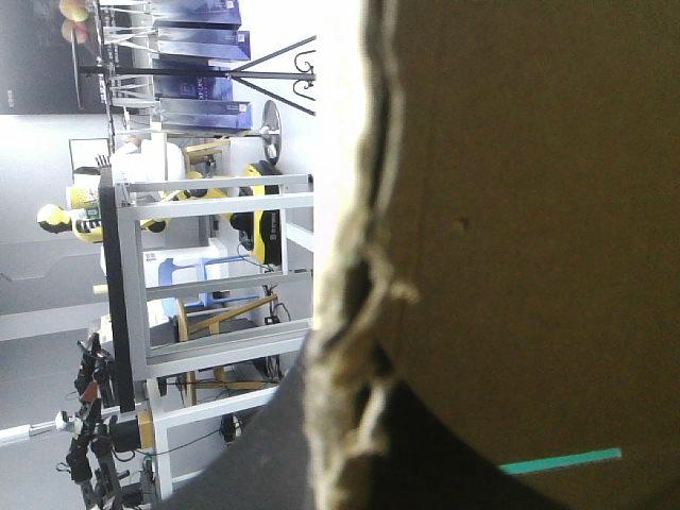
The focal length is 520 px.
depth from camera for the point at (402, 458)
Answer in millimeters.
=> Maybe 69 millimeters.
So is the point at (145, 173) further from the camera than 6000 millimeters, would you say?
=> No
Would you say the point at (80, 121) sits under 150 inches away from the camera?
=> No
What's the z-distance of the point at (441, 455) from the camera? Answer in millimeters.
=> Roughly 69 millimeters.
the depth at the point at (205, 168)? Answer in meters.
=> About 5.223 meters from the camera.
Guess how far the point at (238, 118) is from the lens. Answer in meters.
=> 2.253 meters, roughly.
